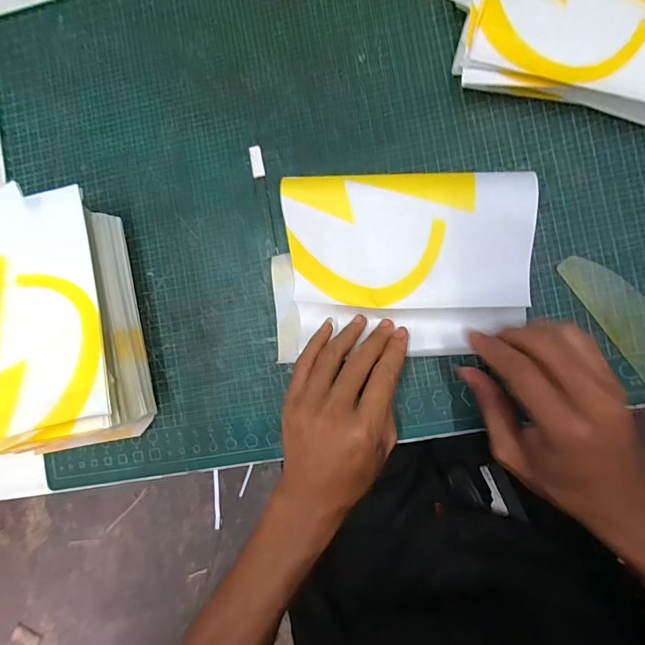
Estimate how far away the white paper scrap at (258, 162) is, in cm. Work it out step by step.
Opposite edges: (253, 145), (259, 178)
Real size ≈ 2.9 cm
Apparent size = √((259 − 253)² + (178 − 145)²) = 34 px
Focal length ≈ 420 px
Depth = focal length × real size ÷ apparent size = 420 × 2.9 ÷ 34 = 35.8 cm
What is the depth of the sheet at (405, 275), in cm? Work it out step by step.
Opposite edges: (273, 277), (530, 275)
Real size ≈ 19.6 cm
Apparent size = √((530 − 273)² + (277 − 275)²) = 257 px
Depth = focal length × real size ÷ apparent size = 420 × 19.6 ÷ 257 = 32.0 cm
